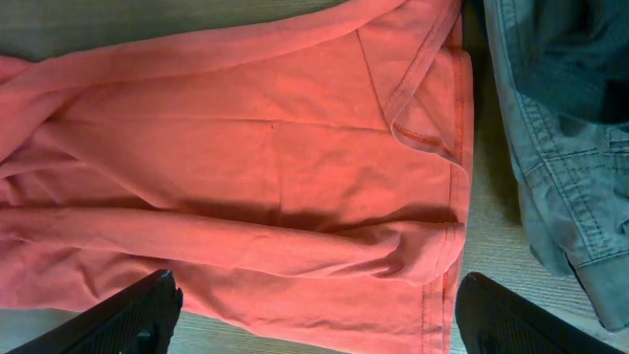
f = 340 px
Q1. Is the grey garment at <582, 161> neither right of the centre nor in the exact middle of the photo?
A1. no

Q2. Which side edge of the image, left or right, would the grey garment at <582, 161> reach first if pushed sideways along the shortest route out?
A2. right

